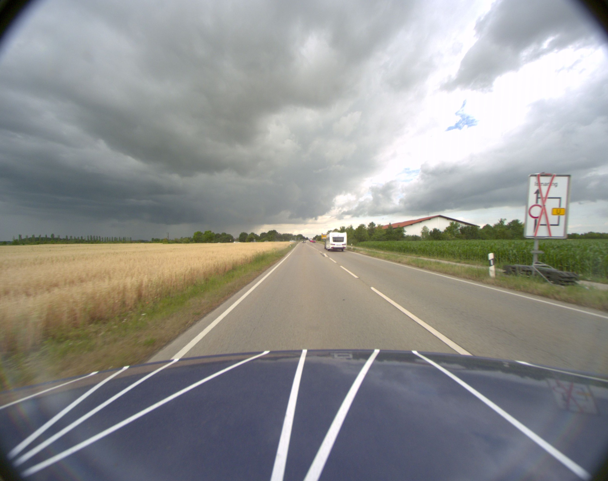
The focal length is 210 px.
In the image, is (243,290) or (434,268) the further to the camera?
(434,268)

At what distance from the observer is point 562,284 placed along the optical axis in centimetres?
592

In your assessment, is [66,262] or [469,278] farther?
[66,262]

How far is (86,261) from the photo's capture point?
9403 millimetres

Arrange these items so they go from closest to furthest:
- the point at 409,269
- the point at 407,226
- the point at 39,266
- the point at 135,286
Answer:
1. the point at 135,286
2. the point at 39,266
3. the point at 409,269
4. the point at 407,226

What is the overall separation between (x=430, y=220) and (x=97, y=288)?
275 feet

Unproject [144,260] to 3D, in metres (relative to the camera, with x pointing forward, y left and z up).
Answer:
(9.37, 7.07, -0.77)

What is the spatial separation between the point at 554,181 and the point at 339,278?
7.71 m

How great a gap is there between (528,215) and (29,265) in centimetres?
1706

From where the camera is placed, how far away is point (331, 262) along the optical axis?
15554 mm

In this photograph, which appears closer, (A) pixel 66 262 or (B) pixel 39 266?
(B) pixel 39 266

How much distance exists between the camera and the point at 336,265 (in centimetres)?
1395

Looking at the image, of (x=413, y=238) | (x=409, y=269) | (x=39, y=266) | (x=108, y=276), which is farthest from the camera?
(x=413, y=238)

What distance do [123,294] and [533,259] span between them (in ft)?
62.4

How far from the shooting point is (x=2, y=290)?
4366 millimetres

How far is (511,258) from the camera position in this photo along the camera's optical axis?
1385cm

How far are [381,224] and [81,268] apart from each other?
67330mm

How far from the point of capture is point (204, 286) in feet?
24.4

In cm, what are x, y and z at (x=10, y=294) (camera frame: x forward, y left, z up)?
(416, 575, -100)

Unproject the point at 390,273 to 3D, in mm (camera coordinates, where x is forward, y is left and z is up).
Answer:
(10757, -4287, -1528)

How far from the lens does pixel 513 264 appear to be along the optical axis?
13.8m

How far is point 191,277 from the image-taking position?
23.5 feet

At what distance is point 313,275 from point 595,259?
13.8 metres
